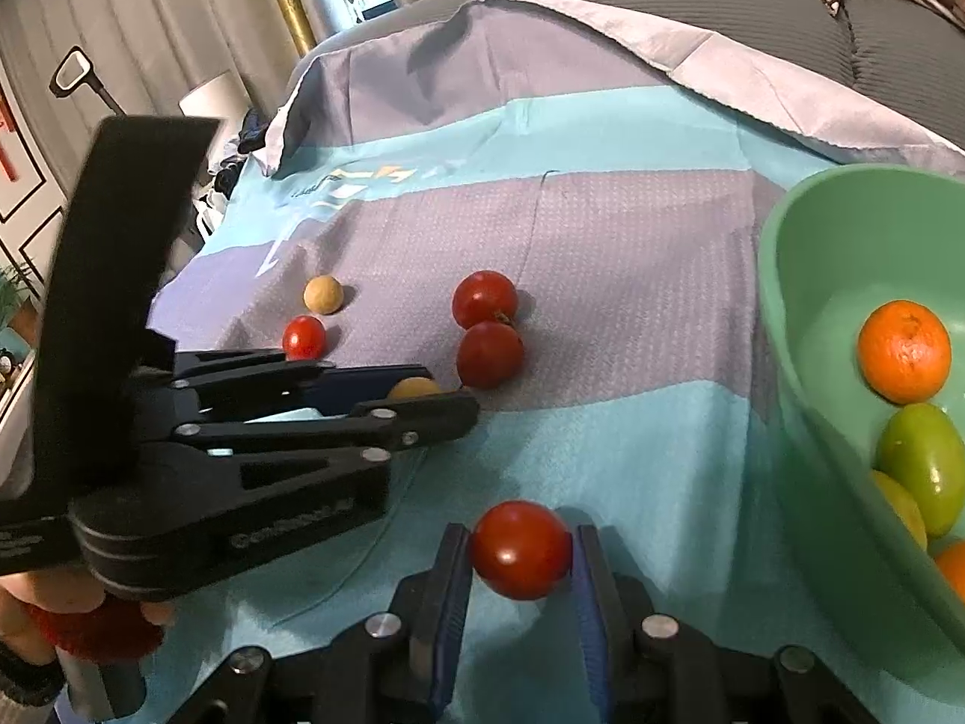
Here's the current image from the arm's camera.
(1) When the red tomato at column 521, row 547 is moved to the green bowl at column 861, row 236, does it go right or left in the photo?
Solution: Right
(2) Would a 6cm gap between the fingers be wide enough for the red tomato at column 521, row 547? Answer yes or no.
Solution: Yes
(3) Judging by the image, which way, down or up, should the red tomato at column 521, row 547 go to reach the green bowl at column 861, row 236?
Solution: Up
